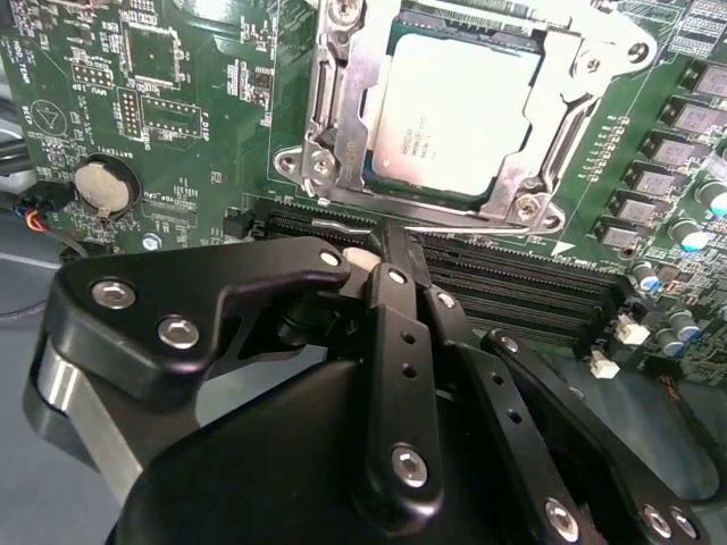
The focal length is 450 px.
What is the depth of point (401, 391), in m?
0.076
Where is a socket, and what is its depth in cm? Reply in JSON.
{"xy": [331, 126], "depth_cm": 14.1}
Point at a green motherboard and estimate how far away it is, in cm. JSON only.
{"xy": [194, 136], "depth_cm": 15.4}
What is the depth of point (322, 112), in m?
0.138
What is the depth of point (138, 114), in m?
0.151
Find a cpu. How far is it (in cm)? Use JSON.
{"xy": [454, 108], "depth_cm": 13.2}
